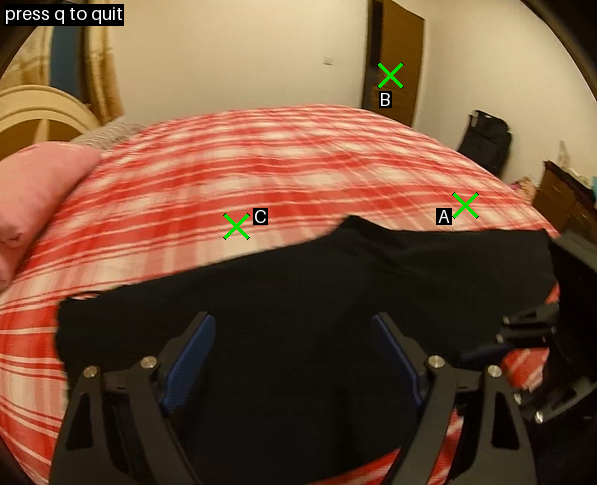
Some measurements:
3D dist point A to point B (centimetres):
236.8
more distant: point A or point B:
point B
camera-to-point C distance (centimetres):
28.4
